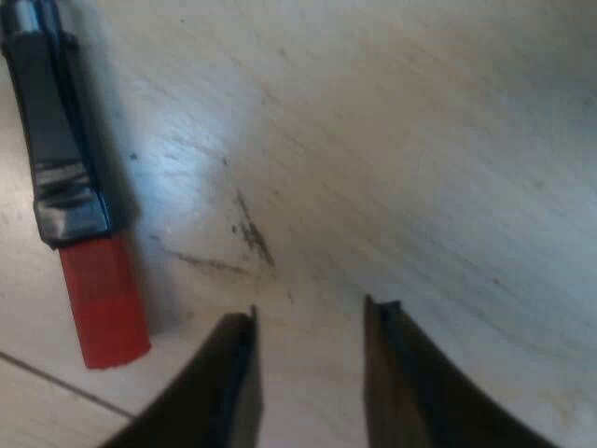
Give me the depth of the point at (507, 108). Roughly 23.4 cm from the viewpoint.
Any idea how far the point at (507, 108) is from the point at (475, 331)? roughly 9.5 cm
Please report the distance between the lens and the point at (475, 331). About 24.8 cm.
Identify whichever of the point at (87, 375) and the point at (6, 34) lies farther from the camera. I think the point at (87, 375).
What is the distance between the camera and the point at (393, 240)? That's 23.9 cm.
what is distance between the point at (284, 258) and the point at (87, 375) ~9.5 cm
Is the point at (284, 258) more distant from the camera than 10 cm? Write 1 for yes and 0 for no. 1
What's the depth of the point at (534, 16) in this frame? It's about 22.9 cm away.
